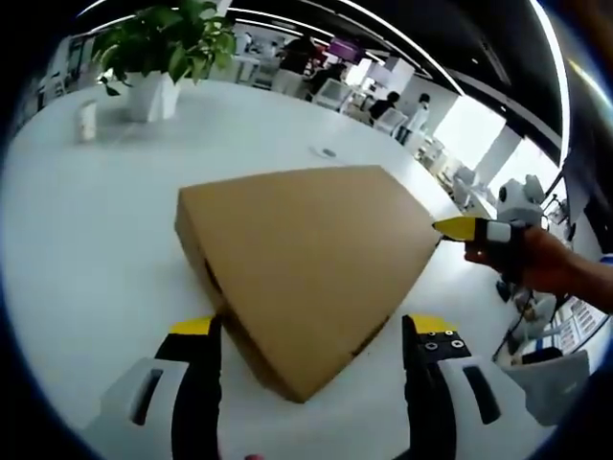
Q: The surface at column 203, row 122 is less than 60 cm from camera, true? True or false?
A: true
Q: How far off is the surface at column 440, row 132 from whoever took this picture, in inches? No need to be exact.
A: 167 in
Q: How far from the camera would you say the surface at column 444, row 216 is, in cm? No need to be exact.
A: 59 cm
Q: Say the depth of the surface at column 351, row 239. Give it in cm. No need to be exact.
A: 15 cm
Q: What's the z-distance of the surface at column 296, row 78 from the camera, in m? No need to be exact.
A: 2.15 m
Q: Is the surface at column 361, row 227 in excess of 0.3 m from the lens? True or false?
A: false
